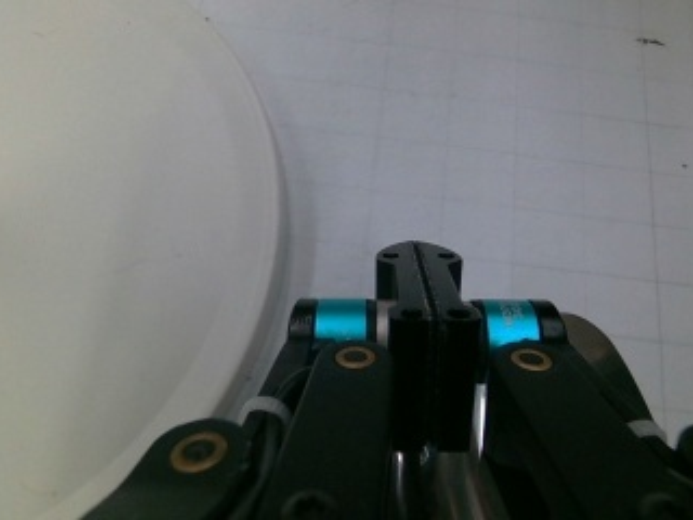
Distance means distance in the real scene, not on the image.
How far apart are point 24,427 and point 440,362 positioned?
0.118 m

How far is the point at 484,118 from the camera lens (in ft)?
0.536

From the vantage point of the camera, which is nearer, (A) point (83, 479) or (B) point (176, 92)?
(A) point (83, 479)

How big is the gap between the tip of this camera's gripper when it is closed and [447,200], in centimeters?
5.4

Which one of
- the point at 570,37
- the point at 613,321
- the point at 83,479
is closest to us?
the point at 83,479

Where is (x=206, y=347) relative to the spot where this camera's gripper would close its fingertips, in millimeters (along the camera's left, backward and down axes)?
(54, -20, 17)

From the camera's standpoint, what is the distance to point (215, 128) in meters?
0.151

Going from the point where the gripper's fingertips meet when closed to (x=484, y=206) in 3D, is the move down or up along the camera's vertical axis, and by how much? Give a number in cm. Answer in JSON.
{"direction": "up", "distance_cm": 2.5}

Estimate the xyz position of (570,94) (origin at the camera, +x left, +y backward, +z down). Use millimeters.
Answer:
(-81, -166, -60)

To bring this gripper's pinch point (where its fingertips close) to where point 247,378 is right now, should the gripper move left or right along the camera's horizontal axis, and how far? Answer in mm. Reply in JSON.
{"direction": "left", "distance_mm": 44}

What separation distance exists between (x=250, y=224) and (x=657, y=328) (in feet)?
0.431

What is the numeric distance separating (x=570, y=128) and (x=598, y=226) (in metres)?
0.037

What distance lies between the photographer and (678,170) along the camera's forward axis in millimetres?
158

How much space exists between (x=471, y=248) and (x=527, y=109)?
0.186ft

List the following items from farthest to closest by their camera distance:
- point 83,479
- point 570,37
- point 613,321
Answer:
point 570,37
point 613,321
point 83,479

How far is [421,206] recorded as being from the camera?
15.5 cm

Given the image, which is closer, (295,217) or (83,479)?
(83,479)

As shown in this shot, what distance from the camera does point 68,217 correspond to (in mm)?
143

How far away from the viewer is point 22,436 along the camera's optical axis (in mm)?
127

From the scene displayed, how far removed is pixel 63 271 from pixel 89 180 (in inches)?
1.13

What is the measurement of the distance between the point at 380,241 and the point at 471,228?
30 millimetres

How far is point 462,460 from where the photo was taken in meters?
0.078

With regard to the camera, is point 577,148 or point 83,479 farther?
point 577,148

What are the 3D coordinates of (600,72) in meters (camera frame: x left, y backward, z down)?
(-0.094, -0.168, -0.069)

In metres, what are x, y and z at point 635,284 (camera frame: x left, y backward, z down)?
(-0.094, -0.147, 0.008)

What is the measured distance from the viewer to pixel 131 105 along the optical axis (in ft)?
0.503

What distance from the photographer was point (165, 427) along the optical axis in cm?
12.7
